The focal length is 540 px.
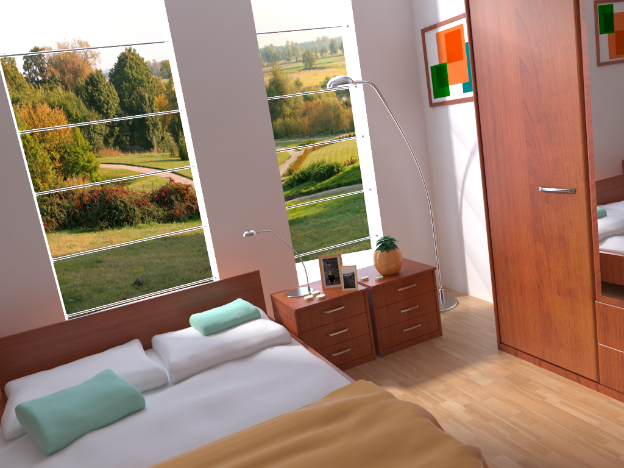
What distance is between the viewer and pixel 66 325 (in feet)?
9.15

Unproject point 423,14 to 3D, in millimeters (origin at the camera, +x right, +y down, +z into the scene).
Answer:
(740, -1457, 3595)

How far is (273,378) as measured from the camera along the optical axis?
7.72 feet

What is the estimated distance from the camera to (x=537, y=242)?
2517 mm

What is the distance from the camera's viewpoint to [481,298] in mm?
3710

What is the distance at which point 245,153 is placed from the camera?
3.33m

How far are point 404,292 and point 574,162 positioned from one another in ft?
3.94

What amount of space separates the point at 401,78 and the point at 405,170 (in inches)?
24.7

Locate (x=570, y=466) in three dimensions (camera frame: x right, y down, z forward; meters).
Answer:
(0.93, 0.84, 1.95)

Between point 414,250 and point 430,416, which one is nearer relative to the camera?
point 430,416

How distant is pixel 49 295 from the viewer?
2.97 metres

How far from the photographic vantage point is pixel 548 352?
261 centimetres

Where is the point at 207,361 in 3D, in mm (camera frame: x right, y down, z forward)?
(-486, 591, 2515)

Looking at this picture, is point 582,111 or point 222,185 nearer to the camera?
point 582,111

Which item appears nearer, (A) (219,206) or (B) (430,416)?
(B) (430,416)

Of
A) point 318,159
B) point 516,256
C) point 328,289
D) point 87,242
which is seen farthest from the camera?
point 318,159

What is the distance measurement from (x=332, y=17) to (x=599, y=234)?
151 inches

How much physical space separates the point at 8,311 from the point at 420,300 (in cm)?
227

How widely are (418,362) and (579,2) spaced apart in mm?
1858

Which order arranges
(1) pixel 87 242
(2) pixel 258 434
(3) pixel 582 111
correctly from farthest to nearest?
(1) pixel 87 242 → (3) pixel 582 111 → (2) pixel 258 434

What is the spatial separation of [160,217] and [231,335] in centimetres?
281

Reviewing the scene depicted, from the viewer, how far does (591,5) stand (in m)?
2.01

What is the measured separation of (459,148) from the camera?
356 cm
